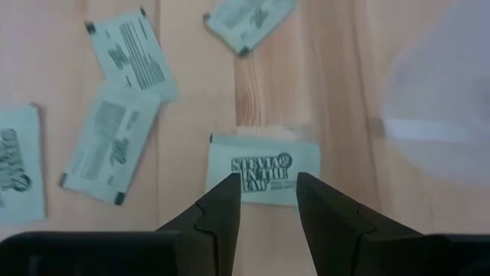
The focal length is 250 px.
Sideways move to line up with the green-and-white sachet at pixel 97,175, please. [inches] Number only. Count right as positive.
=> -3.6
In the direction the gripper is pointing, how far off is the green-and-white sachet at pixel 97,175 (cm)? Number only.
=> 2.3
